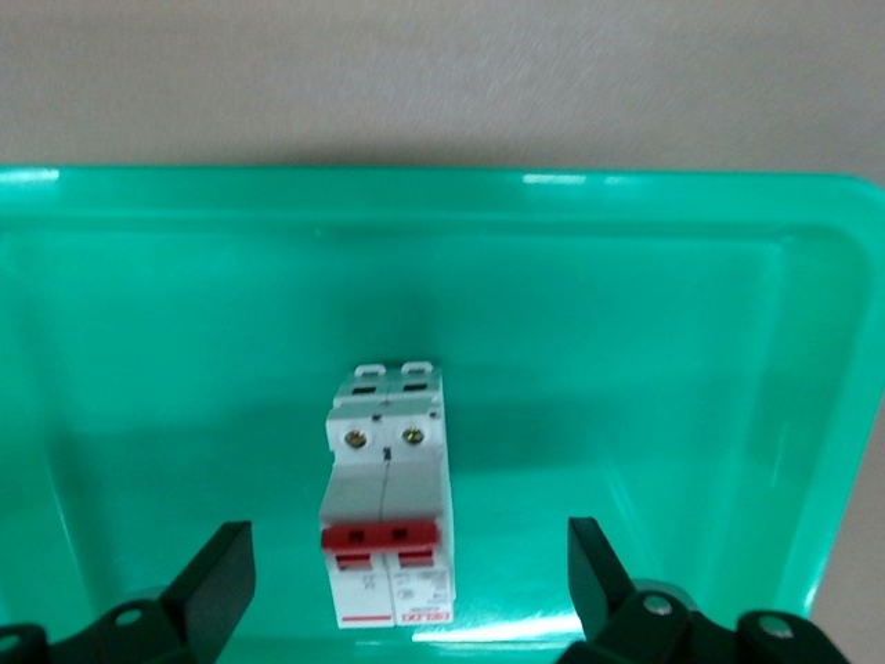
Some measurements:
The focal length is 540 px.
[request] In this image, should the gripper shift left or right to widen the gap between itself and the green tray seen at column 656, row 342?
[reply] left
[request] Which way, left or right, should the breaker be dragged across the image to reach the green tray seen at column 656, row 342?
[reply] right
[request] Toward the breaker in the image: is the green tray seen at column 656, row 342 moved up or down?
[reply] down
